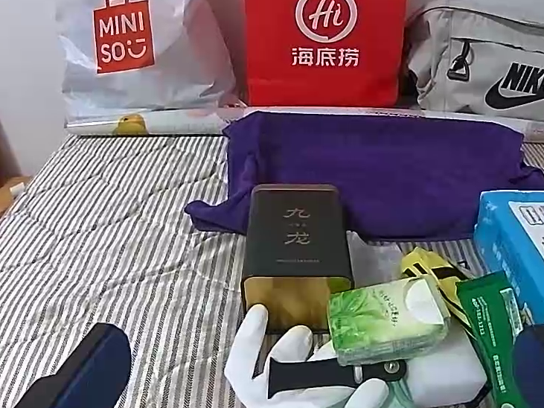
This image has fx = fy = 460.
### I'm wondering how far the soft green tissue pack at x=394, y=319 is from the white plastic shopping bag at x=138, y=30.
18.7 inches.

### real length of the soft green tissue pack at x=394, y=319?
3.0 inches.

### Find the distance between the black logo at x=530, y=81 and the camera.
24.7 inches.

### What's the z-distance of the soft green tissue pack at x=394, y=319 from the camera?
11.2 inches.

